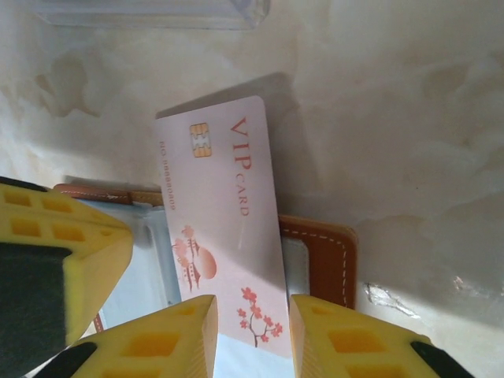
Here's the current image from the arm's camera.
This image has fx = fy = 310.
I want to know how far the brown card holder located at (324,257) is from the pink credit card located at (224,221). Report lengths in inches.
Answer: They're about 1.4 in apart.
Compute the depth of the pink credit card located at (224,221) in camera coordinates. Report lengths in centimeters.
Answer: Around 10.5 cm.
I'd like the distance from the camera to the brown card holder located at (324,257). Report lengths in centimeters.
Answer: Maybe 9.0 cm.
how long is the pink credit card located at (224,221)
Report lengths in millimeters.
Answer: It measures roughly 85 mm.
